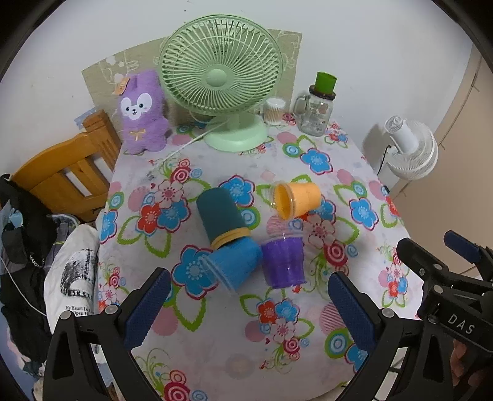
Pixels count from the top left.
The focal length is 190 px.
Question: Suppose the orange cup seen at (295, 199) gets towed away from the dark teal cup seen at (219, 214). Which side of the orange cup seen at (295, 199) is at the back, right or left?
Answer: left

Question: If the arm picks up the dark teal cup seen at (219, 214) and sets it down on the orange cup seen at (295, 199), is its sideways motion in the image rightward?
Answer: yes

